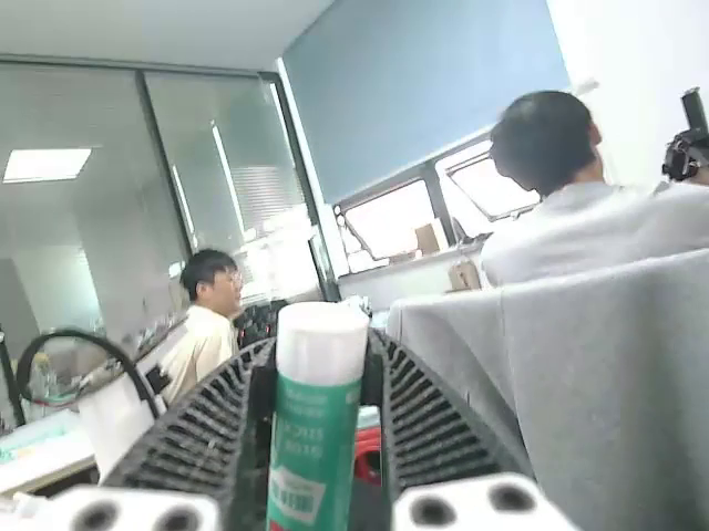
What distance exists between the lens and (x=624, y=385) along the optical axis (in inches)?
20.15

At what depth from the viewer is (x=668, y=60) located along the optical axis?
1820 millimetres

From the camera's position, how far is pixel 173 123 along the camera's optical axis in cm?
288.6

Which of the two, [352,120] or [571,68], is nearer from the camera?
[571,68]

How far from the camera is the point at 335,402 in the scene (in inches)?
4.56

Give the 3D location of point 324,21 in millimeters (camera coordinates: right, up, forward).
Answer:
(-137, 1369, 2904)

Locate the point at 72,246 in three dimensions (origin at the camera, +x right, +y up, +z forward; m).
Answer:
(-1.345, 0.064, 2.469)

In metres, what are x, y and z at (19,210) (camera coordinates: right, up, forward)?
(-1.551, 0.229, 2.383)

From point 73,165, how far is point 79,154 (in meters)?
0.067

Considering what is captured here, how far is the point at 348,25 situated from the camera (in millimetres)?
2784

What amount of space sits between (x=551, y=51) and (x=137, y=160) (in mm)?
2103

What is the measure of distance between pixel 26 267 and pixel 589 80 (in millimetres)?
2590

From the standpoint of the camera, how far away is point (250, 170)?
3081 millimetres

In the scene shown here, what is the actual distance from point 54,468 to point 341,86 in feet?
7.686

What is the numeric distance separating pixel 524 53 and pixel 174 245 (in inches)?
77.37

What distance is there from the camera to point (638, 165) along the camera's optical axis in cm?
193.0

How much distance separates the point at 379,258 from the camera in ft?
9.284

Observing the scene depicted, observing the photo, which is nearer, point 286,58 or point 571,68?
point 571,68

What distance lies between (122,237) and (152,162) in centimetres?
46.3

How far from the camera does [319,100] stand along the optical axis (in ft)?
9.917
